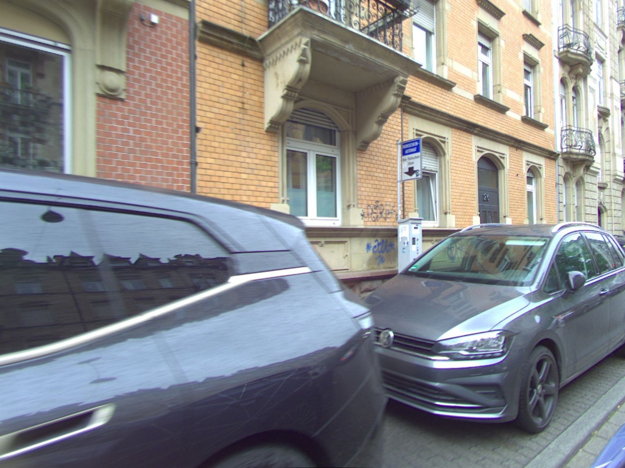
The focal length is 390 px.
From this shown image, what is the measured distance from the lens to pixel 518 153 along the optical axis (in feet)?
37.7

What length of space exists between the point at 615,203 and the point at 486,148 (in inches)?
462

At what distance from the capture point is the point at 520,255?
5451 millimetres

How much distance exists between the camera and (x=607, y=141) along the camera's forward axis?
17299mm

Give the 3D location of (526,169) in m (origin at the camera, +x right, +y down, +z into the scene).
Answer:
(6.69, -1.93, 11.80)

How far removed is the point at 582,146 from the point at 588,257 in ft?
40.3

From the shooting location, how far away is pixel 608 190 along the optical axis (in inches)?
678

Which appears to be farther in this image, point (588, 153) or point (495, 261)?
point (588, 153)

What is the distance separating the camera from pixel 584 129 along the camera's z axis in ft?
49.4

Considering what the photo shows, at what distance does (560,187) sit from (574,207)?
1.69 m

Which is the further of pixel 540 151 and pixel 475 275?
pixel 540 151

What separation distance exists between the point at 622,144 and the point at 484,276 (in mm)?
18824

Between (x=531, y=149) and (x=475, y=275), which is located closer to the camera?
(x=475, y=275)

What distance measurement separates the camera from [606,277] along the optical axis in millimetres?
3832

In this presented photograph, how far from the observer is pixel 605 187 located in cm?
1674

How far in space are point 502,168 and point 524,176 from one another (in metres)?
1.11

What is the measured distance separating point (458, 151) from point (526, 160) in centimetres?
385

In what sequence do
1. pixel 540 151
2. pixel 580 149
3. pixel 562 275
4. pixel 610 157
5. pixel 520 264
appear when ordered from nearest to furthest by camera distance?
pixel 562 275, pixel 520 264, pixel 540 151, pixel 580 149, pixel 610 157

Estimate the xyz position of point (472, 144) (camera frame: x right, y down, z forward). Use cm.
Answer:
(413, -222, 980)

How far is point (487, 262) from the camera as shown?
4921mm

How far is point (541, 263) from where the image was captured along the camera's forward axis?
3342mm

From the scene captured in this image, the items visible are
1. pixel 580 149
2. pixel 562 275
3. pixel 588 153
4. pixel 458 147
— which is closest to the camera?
pixel 562 275

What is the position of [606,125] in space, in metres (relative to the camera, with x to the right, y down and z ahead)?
(13.59, -4.80, 17.28)
